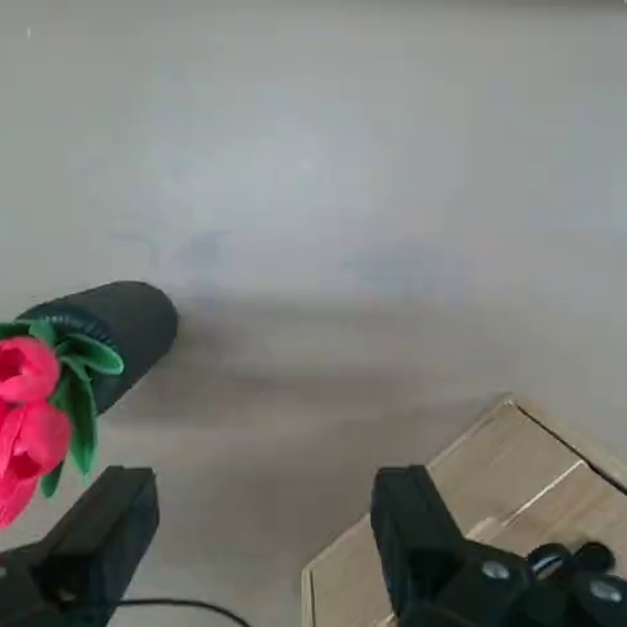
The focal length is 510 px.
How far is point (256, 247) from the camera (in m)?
0.550
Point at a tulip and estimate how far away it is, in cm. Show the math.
Position in the image: (20, 366)
Opposite edges: (21, 337), (21, 401)
Apparent size = 401 − 337 = 64 px
Actual size ≈ 3.0 cm
Depth = focal length × actual size / apparent size = 510 × 3.0 / 64 = 23.9 cm
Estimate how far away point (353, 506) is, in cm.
60.2
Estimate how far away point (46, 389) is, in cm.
24.9
